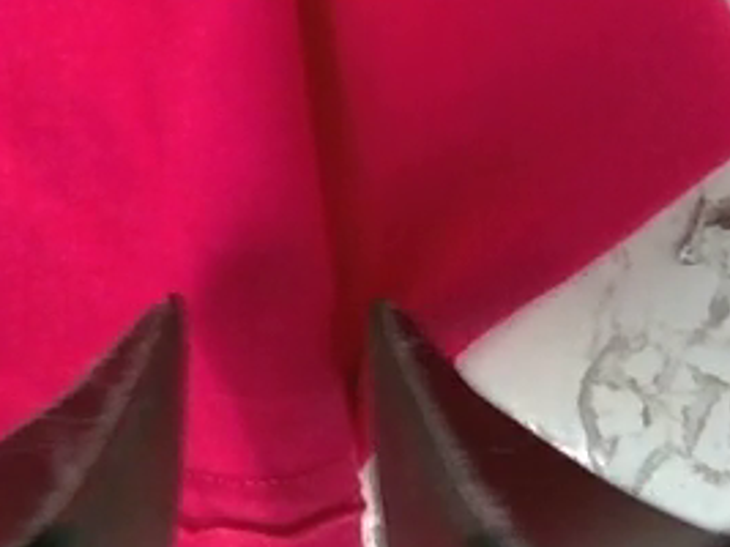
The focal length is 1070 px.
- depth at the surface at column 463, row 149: 154 mm.
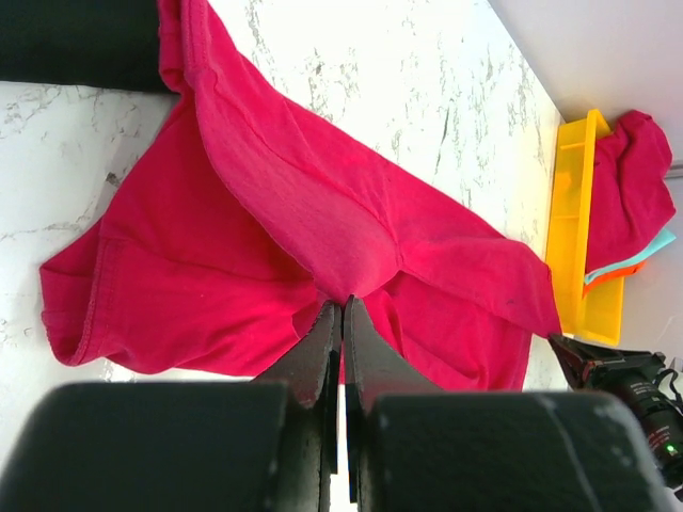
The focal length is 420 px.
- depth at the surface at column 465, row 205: 516 mm.
